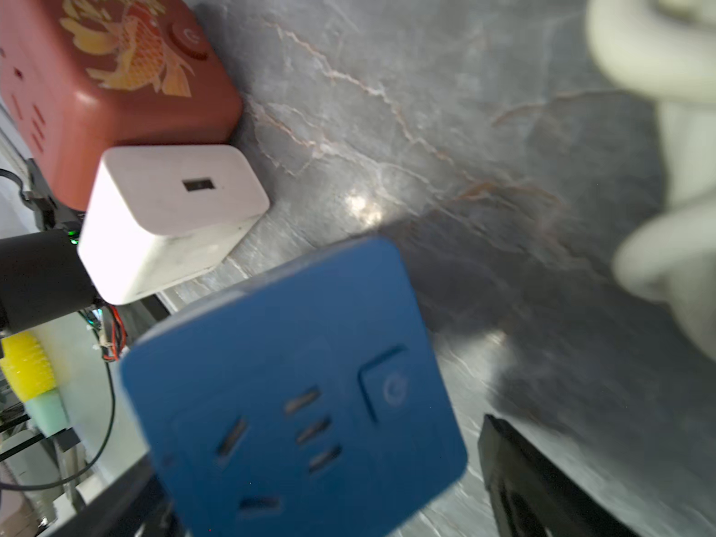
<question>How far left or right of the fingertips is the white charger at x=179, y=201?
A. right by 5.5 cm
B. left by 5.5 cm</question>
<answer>B. left by 5.5 cm</answer>
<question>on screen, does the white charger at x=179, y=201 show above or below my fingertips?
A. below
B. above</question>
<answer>B. above</answer>
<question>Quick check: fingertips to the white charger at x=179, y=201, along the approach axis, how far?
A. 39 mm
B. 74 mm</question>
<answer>A. 39 mm</answer>
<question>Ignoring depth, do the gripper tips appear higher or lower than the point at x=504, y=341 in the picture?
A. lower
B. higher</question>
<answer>A. lower</answer>
